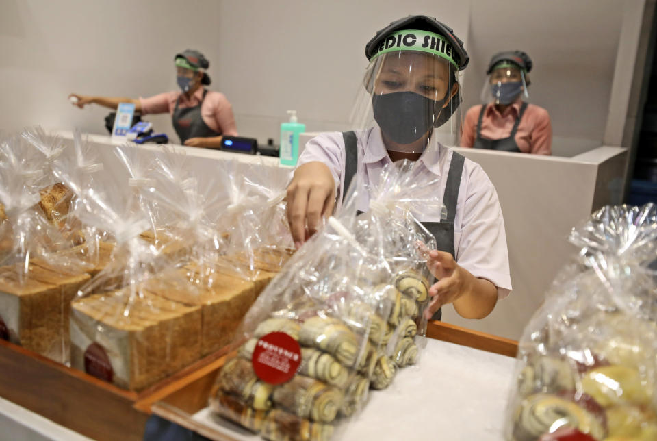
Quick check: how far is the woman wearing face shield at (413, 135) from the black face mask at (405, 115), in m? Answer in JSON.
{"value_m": 0.06}
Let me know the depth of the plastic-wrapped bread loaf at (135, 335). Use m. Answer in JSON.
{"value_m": 1.16}
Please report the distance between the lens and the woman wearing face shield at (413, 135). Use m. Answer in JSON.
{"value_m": 1.68}
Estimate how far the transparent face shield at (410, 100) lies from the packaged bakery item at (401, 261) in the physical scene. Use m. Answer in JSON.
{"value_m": 0.43}
